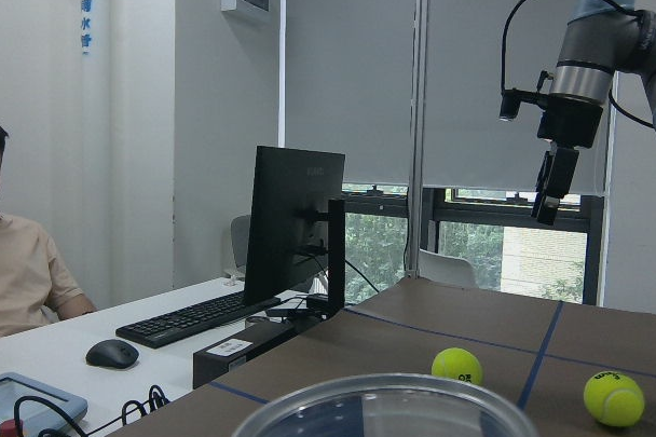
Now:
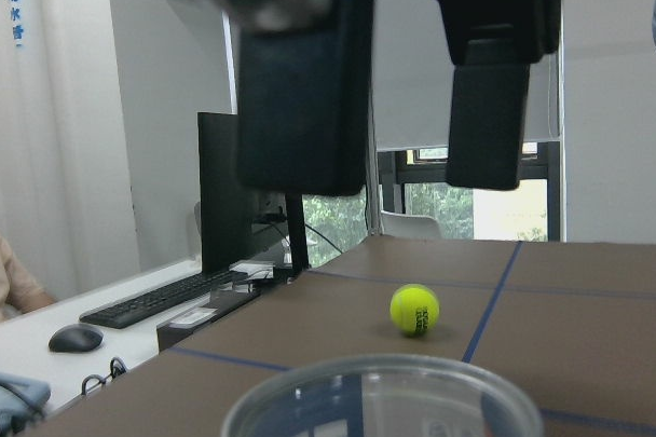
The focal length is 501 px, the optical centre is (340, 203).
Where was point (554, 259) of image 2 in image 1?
[596, 328]
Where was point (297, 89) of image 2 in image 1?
moved
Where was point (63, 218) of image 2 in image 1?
[105, 221]
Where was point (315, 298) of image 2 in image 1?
[352, 342]
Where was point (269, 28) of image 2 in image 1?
moved
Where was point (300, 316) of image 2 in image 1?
[337, 361]
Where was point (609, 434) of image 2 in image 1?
out of view
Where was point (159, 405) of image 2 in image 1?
out of view
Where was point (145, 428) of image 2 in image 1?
out of view
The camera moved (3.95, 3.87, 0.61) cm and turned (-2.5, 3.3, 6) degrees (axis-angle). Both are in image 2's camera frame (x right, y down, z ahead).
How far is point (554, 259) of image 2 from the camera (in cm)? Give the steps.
Same point in image 1: (596, 328)
Lens distortion: small
Without the rotation = (596, 328) rotated by (2.5, -3.3, -6) degrees = (569, 277)
Shift in y = 277 − 259 = 18 px
Pixels from centre = 277 − 203 = 74 px
Depth = (focal length × move down − pixels from centre × move ahead) / shift = (501 × 3.87 − 74 × 0.61) / 18 = (1938.87 − 45.14) / 18 = 1893.73 / 18 = 105.2 cm
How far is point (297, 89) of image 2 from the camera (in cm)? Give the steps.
Same point in image 1: it moved, so can't triangulate
Estimated depth ≈ 13.5 cm
